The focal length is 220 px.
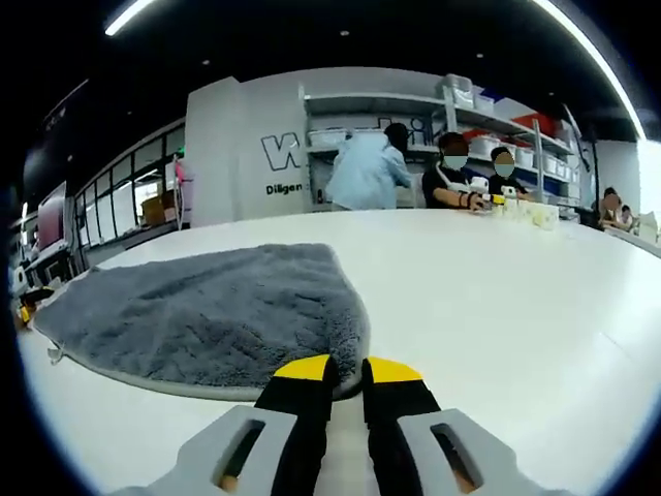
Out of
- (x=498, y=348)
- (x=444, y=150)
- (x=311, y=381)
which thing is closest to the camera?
(x=311, y=381)

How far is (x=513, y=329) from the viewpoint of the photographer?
0.130 meters

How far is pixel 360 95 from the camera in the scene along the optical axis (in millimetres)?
1664

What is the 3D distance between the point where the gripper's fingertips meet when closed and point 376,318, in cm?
5.0

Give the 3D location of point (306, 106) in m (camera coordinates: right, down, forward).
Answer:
(-0.368, -1.538, 1.815)

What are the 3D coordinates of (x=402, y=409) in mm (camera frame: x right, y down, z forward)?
(21, 54, 64)

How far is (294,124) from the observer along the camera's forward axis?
223.1 cm

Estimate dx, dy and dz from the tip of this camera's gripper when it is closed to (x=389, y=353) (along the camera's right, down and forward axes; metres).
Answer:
(0.019, 0.006, 0.004)

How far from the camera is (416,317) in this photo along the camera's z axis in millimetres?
172

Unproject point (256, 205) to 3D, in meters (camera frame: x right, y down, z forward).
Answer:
(-1.054, -0.666, 2.503)

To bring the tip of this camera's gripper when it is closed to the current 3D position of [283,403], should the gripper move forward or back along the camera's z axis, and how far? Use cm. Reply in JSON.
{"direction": "back", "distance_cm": 6.1}

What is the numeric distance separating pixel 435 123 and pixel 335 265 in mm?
2811

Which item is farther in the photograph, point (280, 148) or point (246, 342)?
point (280, 148)

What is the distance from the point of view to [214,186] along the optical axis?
2.210 m

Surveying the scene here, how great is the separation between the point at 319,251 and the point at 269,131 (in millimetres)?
2585

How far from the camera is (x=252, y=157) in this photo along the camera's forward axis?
2.306m

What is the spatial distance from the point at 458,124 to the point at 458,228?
2.616m

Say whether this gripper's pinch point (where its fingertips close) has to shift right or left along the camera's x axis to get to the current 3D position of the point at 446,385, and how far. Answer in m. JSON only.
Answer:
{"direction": "right", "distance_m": 0.046}

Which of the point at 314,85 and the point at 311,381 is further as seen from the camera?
the point at 314,85

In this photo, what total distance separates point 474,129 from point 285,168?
8.317 ft

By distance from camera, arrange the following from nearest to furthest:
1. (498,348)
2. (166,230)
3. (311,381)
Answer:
(311,381) < (498,348) < (166,230)

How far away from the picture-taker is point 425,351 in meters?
0.131

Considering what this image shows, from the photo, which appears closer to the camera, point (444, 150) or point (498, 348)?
point (498, 348)

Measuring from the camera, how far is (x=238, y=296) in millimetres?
200

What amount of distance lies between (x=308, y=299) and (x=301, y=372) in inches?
3.94

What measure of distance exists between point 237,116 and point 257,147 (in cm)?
51.2

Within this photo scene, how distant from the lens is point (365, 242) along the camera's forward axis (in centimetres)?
41.2
